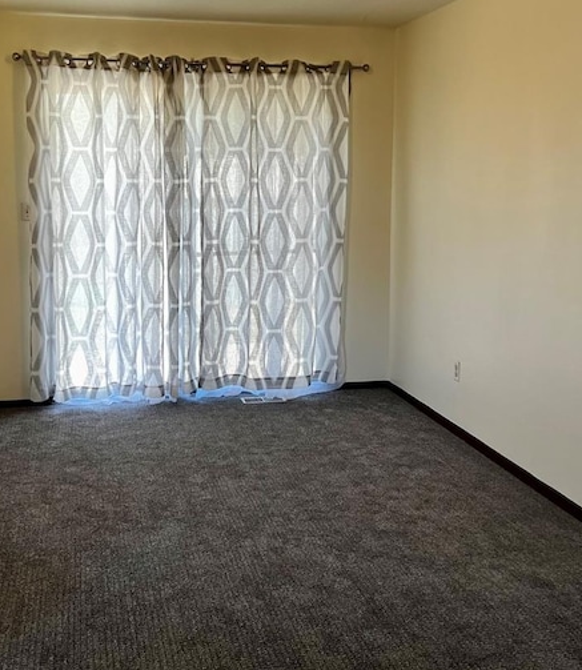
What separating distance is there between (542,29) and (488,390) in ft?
5.78

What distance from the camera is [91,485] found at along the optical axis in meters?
3.84

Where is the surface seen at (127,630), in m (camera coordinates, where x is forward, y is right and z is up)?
(2.58, -0.51, -0.92)

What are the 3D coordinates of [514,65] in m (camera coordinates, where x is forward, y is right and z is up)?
(3.96, 1.07, 1.28)

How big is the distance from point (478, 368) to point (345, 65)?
2207 mm

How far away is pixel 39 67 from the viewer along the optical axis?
4903 millimetres

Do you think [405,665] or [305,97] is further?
[305,97]

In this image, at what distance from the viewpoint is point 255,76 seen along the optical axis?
5.22m

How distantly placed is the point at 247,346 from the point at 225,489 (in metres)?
1.75

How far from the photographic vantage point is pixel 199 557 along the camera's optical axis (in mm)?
3103

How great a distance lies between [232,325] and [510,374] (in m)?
1.98

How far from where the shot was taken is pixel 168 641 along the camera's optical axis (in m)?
2.52

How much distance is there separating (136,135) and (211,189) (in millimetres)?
567

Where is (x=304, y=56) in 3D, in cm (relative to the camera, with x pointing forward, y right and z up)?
(532, 9, 179)

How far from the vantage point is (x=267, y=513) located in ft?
11.6

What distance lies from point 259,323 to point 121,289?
910 millimetres

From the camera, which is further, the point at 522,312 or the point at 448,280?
the point at 448,280

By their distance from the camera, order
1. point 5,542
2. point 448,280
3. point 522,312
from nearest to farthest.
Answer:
point 5,542, point 522,312, point 448,280

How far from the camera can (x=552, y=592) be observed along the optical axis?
114 inches

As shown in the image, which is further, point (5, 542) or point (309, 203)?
point (309, 203)

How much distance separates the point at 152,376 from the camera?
5280 mm

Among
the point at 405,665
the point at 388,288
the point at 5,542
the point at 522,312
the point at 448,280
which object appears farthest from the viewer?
the point at 388,288

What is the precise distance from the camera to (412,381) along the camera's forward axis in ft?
17.6
